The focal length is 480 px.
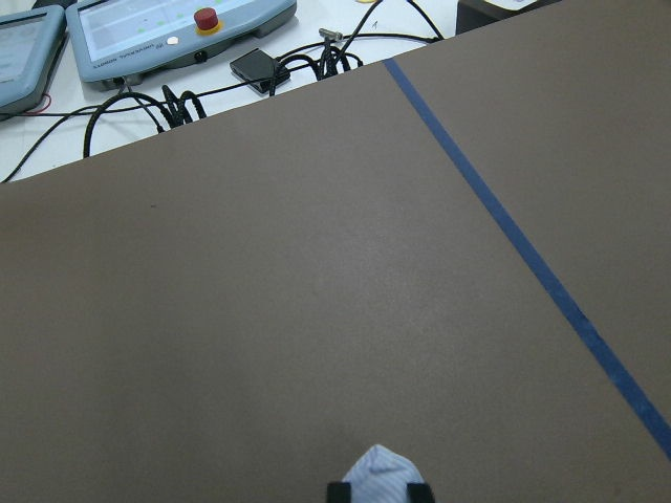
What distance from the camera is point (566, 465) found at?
22.3 cm

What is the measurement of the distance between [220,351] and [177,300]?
4.9cm

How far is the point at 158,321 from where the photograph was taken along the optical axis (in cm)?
29.6

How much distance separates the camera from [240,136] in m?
0.385

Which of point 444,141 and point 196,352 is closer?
point 196,352

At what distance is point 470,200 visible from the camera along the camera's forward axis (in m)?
0.319

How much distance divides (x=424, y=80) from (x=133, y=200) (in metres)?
0.247

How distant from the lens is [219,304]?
0.976ft

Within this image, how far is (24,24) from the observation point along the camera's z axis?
697mm

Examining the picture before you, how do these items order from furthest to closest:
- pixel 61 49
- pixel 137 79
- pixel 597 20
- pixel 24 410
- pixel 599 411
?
1. pixel 61 49
2. pixel 137 79
3. pixel 597 20
4. pixel 24 410
5. pixel 599 411

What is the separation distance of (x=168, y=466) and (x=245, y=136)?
0.244 meters

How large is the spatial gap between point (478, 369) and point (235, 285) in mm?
152

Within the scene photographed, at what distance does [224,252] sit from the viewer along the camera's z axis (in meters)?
0.321

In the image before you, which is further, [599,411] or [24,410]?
[24,410]

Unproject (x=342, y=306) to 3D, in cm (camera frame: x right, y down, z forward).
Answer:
(0.3, 3.3, 28.6)

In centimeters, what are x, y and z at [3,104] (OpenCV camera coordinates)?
(-41.3, -18.1, 59.8)

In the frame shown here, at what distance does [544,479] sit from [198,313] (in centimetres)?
20.5

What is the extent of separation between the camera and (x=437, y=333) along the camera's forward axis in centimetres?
26.8

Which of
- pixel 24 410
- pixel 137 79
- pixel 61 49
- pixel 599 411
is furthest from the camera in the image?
pixel 61 49

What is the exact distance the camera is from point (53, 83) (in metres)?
0.652

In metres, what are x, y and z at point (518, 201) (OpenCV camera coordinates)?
(0.118, -0.031, 0.314)

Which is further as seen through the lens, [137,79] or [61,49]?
[61,49]

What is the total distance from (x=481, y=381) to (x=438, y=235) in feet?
0.317
